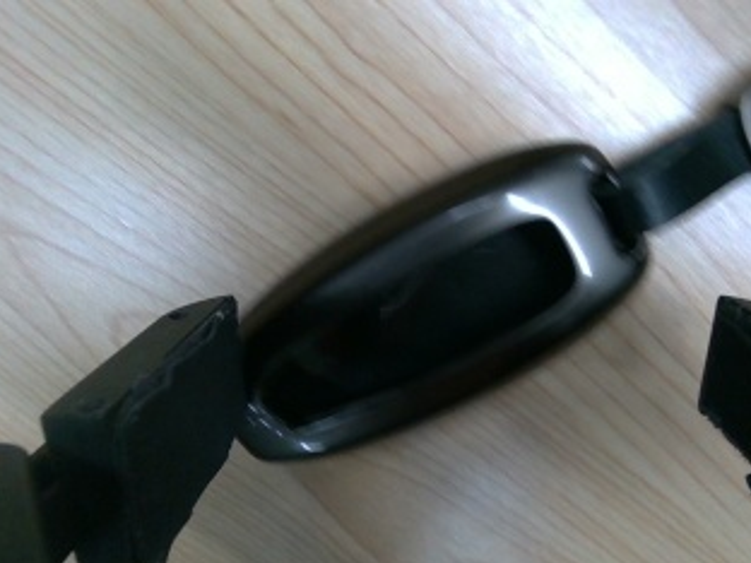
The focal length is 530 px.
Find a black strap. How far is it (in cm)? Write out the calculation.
Position in the image: (672, 176)
Edges: (663, 147), (693, 202)
Size in the image = sqrt((693 - 663)^2 + (202 - 147)^2) = 63 px
Real size: about 1.2 cm
Distance from the camera = focal length * real size / size in the image = 530 * 1.2 / 63 = 10.1 cm
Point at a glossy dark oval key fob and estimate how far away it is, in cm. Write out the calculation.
Position in the image: (480, 270)
Edges: (251, 398), (601, 210)
Size in the image = sqrt((601 - 251)^2 + (398 - 210)^2) = 397 px
Real size: about 7.3 cm
Distance from the camera = focal length * real size / size in the image = 530 * 7.3 / 397 = 9.7 cm
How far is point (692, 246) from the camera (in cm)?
10.8
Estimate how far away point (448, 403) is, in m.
0.106
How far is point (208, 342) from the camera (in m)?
0.077
